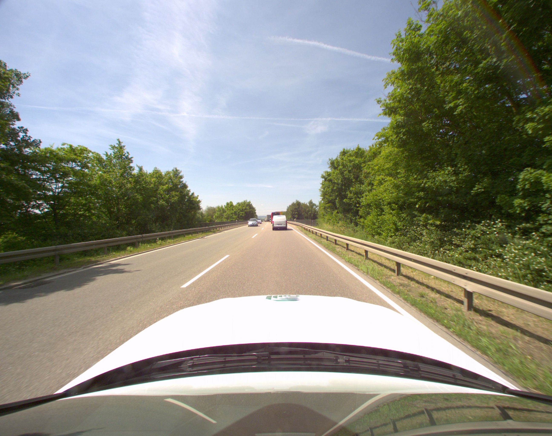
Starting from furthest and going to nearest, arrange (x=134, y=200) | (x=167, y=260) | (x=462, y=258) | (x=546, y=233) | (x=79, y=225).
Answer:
(x=134, y=200) → (x=79, y=225) → (x=167, y=260) → (x=462, y=258) → (x=546, y=233)

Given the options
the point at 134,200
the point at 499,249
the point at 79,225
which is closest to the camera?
the point at 499,249

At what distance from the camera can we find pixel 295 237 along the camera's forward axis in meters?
16.3

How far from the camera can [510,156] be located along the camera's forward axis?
17.6 ft

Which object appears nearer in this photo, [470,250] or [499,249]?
[499,249]

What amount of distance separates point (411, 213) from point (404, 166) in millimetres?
2040

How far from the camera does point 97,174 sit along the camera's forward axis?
13322 millimetres

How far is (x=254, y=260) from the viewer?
741cm

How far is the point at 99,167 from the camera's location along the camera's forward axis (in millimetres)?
14051

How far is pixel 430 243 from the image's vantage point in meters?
7.75

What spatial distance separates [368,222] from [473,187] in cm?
685

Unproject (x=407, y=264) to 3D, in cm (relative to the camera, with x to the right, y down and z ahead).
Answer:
(293, 109, 474)

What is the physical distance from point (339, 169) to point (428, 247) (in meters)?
9.49

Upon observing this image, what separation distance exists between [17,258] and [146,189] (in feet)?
40.3

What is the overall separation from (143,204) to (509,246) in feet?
69.7

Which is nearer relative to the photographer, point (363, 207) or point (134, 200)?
point (363, 207)

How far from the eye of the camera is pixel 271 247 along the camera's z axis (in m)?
10.8

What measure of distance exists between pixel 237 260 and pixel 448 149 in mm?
7746

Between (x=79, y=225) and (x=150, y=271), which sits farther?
(x=79, y=225)

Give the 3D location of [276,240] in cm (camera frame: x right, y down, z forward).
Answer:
(-20, 161, 1453)

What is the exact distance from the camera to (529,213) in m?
5.07

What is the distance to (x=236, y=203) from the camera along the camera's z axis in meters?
79.5

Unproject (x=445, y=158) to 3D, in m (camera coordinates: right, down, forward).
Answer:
(5.25, -1.81, 6.55)
